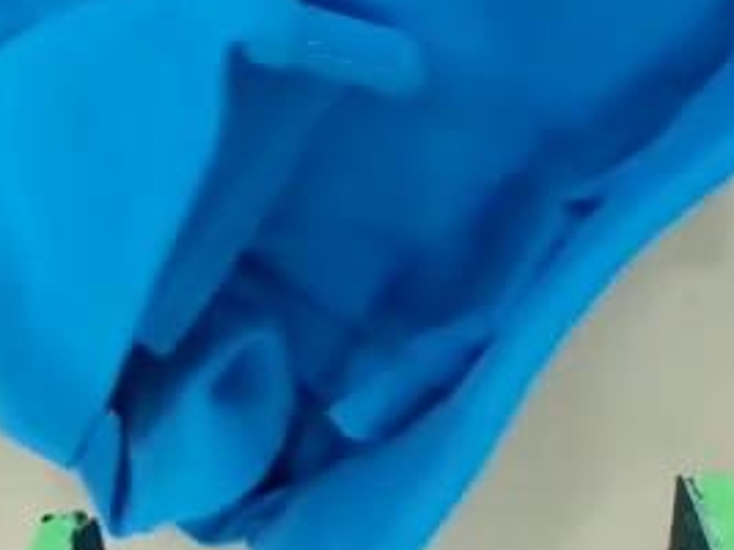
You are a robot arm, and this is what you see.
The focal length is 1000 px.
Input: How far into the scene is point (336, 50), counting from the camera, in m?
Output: 0.152 m
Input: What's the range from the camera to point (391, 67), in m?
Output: 0.156 m
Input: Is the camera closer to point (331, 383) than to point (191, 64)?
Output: nope
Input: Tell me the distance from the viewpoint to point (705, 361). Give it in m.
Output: 0.230 m
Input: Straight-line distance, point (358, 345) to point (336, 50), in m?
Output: 0.066 m
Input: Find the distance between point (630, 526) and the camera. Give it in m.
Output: 0.252 m
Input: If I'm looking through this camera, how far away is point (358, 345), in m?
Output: 0.197 m
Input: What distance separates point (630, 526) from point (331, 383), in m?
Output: 0.103 m
